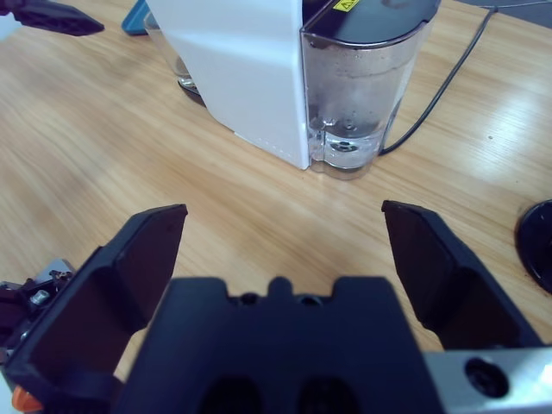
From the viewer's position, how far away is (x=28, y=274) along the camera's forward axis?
1.062 feet

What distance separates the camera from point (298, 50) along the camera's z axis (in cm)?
19.0

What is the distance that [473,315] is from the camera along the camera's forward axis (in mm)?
70

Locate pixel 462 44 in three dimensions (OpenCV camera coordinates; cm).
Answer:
(27.0, -26.2, 37.6)

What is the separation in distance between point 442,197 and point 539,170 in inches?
4.58

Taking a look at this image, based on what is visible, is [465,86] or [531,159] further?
[465,86]

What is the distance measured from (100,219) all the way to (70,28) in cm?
22.0

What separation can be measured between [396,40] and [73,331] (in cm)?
21.3

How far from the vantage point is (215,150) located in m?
0.362

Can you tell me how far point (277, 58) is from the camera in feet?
0.666

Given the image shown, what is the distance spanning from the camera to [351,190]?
0.307 meters

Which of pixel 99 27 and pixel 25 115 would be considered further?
pixel 25 115

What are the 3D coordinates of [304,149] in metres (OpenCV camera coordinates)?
(0.025, -0.079, 0.290)

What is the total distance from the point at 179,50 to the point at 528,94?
1.449 feet

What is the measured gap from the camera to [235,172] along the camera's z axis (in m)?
0.341

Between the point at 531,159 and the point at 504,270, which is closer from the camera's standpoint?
the point at 504,270

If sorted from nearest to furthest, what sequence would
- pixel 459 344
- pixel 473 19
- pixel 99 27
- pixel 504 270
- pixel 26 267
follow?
pixel 459 344 < pixel 504 270 < pixel 99 27 < pixel 26 267 < pixel 473 19

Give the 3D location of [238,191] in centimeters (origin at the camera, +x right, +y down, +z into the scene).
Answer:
(-5.7, -3.6, 32.9)

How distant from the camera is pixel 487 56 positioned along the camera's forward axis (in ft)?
1.182

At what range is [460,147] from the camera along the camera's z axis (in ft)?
1.013

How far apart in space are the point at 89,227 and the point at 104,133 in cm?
16.6

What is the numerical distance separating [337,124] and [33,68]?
2.303 ft

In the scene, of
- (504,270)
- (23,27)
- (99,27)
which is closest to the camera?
(504,270)
